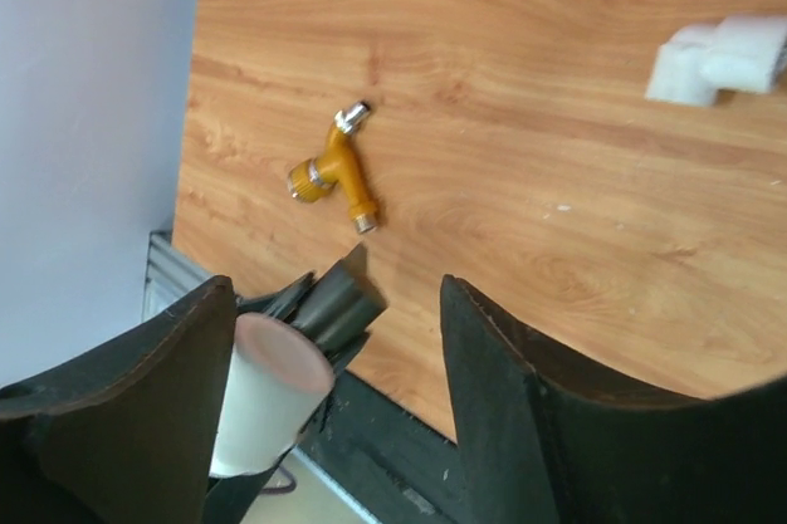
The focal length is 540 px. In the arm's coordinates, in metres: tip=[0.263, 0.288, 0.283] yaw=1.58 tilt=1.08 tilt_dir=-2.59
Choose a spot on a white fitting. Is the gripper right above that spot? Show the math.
White fitting: pixel (729, 55)
Going straight down, the gripper lands at: (630, 237)
Error right in the picture: about 0.058 m
Error up in the picture: about 0.095 m
Picture right, in the arm's axes = (cos(yaw), sin(yaw)) = (cos(1.58), sin(1.58)) = (-0.009, 1.000)
Picture up, in the arm's axes = (-sin(yaw), cos(yaw)) = (-1.000, -0.009)
Move = error right * picture right + error up * picture up = 0.058 * (-0.009, 1.000) + 0.095 * (-1.000, -0.009) = (-0.096, 0.057) m
New position = tip + move = (0.263, 0.288) + (-0.096, 0.057) = (0.167, 0.345) m
Length of the move = sqrt((-0.096)^2 + 0.057^2) = 0.112 m
Lined up (within 0.02 m)? 0.112 >= 0.02, so no
